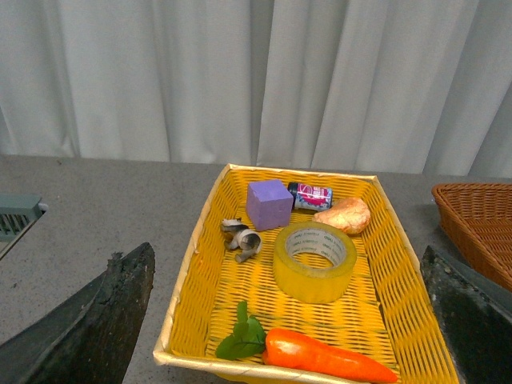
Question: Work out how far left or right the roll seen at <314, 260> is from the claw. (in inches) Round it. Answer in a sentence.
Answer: In the left-right direction, the roll seen at <314, 260> is displaced from the claw by 3 in right.

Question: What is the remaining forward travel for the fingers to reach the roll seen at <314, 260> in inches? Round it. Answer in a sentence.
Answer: The forward distance from the fingertips along the gripper's axis to the roll seen at <314, 260> is 11 in.

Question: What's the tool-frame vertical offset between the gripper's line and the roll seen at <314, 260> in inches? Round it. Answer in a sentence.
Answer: Measured in the wrist cam image, the roll seen at <314, 260>'s vertical distance from the end effector's aim line is 10 in down.

